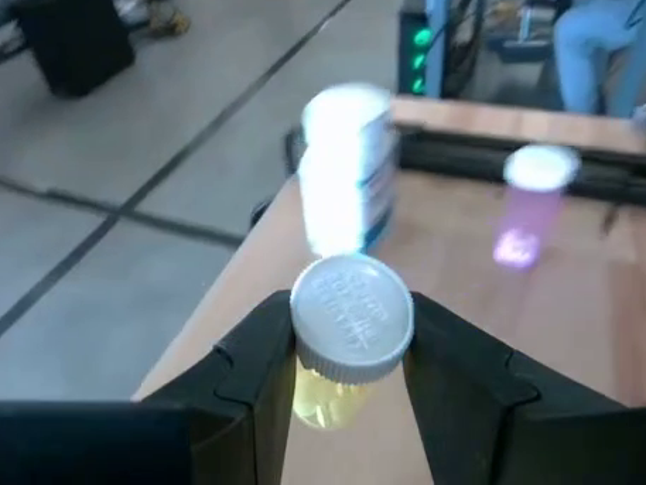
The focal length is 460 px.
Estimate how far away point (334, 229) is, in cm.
24.6
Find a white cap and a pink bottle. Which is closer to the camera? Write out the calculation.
White cap: pixel (349, 300), depth ≈ 9.7 cm
Pink bottle: pixel (542, 166), depth ≈ 21.6 cm
Comparison: 9.7 < 21.6
Answer: white cap
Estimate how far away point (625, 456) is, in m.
0.041
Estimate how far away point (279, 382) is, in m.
0.074
